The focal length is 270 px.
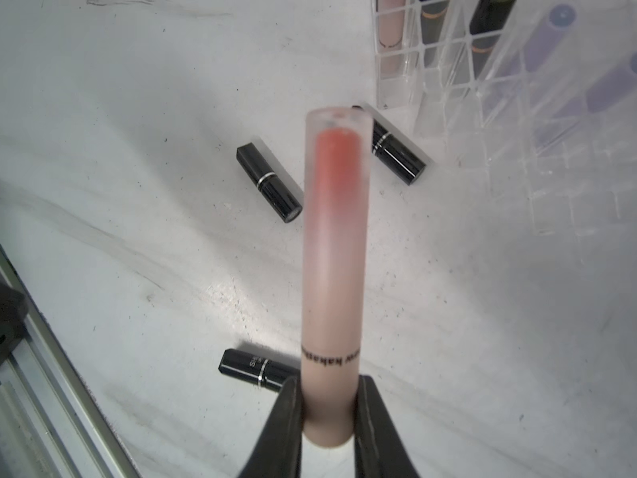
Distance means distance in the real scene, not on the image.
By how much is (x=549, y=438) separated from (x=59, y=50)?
1.976 ft

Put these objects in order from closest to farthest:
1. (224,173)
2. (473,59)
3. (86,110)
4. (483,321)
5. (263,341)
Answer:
(473,59) < (483,321) < (263,341) < (224,173) < (86,110)

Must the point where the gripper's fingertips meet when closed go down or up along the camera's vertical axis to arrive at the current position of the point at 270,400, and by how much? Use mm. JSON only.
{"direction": "down", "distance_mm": 80}

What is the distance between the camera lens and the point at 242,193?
0.258 metres

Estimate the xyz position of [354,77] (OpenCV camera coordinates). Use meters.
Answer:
(0.033, -0.137, 0.243)

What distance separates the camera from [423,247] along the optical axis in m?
0.217

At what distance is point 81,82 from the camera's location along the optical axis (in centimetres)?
31.7

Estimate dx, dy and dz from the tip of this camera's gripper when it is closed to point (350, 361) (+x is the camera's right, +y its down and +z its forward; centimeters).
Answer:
(0.5, -1.8, -1.9)

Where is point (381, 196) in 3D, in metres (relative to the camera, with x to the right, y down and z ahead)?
(0.055, -0.034, 0.228)

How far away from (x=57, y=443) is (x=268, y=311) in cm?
26.3

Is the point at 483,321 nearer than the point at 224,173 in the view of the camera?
Yes

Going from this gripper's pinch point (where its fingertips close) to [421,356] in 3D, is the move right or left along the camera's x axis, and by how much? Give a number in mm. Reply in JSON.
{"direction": "right", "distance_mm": 78}

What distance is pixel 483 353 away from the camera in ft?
0.657

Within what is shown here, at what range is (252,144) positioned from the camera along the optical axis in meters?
0.248

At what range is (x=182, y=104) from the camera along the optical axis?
0.282 meters

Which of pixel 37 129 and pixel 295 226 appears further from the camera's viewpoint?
pixel 37 129

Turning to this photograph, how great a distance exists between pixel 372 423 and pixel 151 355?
269 millimetres

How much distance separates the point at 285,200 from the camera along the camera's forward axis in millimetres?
230

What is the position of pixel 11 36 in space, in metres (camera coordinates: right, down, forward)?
(-0.385, -0.238, 0.350)

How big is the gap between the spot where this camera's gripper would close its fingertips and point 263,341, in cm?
15.9

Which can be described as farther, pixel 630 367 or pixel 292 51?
pixel 292 51

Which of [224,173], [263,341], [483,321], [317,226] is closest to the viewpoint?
[317,226]

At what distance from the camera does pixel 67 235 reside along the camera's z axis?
301 mm

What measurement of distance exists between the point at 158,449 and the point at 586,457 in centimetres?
34.8

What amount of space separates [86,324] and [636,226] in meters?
0.488

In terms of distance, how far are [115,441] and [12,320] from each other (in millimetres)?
170

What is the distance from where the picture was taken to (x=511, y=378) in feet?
0.639
